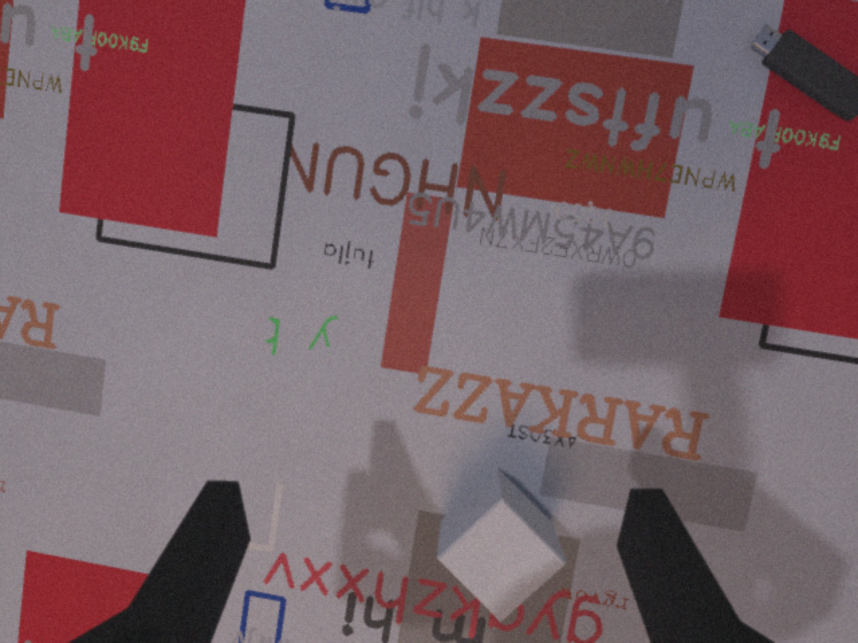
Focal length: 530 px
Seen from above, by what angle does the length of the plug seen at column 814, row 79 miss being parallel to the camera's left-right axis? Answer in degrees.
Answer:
35 deg
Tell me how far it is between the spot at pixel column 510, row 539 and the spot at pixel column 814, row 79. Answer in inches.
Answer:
7.5 in
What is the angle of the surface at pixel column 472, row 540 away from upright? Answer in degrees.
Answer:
89 deg
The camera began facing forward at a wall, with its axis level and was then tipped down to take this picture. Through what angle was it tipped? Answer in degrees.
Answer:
84 deg
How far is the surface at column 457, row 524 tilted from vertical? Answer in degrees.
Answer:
0 deg
